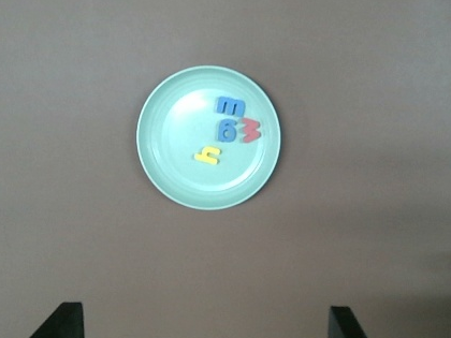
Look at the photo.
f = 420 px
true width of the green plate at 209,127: 199 mm
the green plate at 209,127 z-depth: 593 mm
